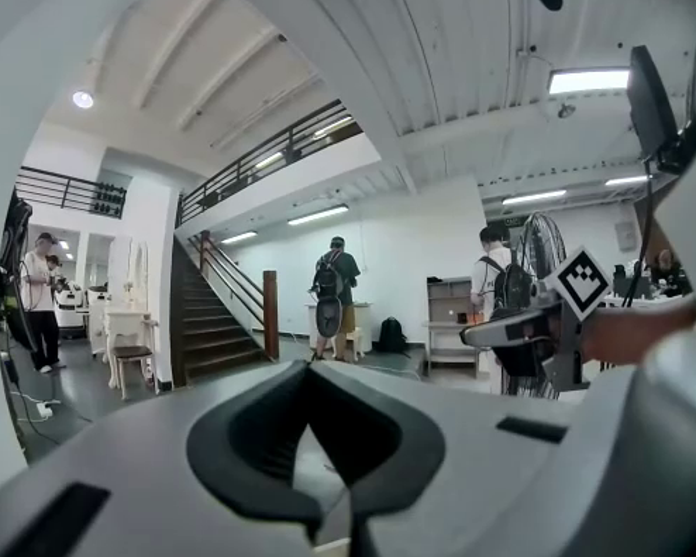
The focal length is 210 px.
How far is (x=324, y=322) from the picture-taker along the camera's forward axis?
2.405 meters

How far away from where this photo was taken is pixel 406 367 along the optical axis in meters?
2.569

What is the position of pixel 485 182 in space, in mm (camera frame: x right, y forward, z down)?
(2373, 3194, -1539)

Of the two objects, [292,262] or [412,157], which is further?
[292,262]

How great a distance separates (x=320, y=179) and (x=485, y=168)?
2.465 m

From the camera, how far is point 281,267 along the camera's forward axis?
4.335 m

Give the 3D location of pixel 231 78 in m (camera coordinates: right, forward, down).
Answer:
(-2.328, 3.003, -4.400)

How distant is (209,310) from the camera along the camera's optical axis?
2.931 meters

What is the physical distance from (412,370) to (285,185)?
2.962 metres

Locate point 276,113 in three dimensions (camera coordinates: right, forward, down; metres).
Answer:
(-1.622, 4.196, -4.144)

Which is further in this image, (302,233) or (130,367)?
(302,233)

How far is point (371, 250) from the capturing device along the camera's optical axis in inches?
141.84

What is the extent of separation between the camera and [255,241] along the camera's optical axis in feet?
15.072

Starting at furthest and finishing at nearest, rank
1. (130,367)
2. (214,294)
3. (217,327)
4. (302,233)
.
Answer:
(302,233) → (214,294) → (217,327) → (130,367)

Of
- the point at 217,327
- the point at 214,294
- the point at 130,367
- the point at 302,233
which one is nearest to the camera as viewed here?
the point at 130,367

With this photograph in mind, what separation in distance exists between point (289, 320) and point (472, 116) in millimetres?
4347

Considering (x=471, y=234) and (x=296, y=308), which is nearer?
(x=471, y=234)

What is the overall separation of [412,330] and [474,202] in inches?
84.46

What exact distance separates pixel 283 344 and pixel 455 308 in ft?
9.499

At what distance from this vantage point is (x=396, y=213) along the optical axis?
3422 millimetres

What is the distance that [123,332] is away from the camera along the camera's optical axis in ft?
4.467

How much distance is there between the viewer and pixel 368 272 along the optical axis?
3621 millimetres

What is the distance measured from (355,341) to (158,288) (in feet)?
8.224
